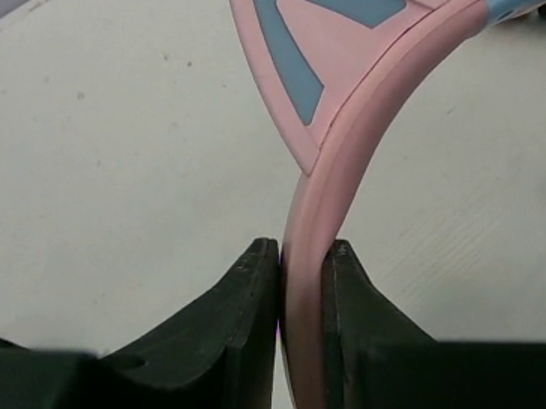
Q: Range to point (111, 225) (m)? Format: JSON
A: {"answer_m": 0.506}
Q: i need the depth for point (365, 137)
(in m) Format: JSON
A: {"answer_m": 0.124}
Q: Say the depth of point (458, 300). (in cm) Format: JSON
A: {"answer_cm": 42.6}
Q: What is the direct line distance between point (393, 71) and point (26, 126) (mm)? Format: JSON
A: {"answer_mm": 520}
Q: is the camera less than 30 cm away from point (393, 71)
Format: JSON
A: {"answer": true}
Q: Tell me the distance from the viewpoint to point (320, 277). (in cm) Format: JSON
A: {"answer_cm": 12.7}
